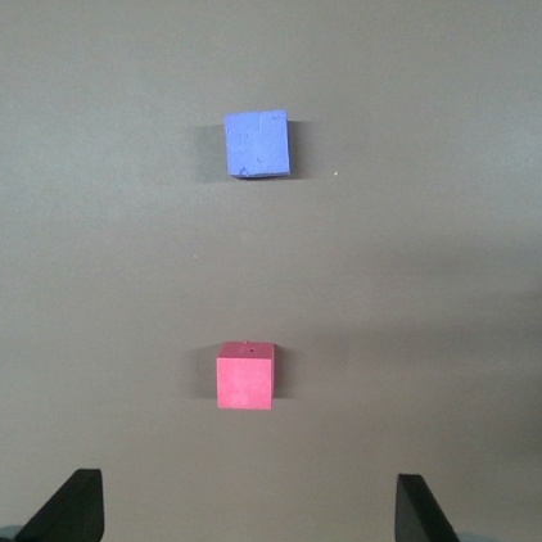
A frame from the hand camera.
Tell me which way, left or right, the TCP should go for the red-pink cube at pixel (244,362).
Left, I think.

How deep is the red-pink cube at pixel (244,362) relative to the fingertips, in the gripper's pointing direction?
About 0.374 metres.

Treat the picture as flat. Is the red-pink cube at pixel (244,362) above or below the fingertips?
In the picture, the red-pink cube at pixel (244,362) is above the fingertips.

